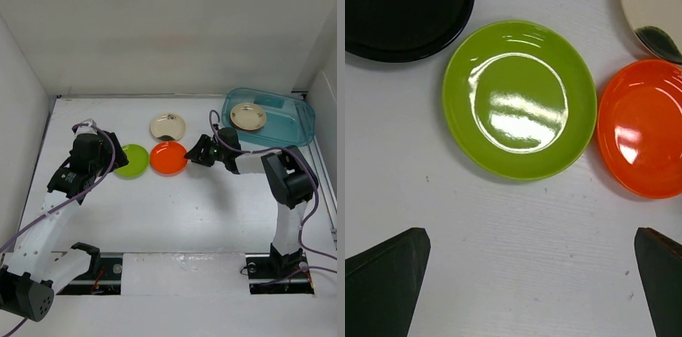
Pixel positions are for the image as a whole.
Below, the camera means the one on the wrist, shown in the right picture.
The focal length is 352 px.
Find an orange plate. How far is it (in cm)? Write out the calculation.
Position in the image: (655, 127)
Edges: (655, 59), (655, 198)
Apparent span = 198 - 59 = 139 px
Actual span ~ 15.1 cm
Depth = focal length * actual span / apparent span = 352 * 15.1 / 139 = 38.2 cm
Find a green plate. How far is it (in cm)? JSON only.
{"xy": [519, 98], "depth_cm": 34.0}
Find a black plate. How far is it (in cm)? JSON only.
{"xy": [381, 13], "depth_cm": 29.5}
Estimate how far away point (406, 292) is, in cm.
12.7
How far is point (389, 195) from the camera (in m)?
0.31
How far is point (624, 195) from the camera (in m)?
0.38
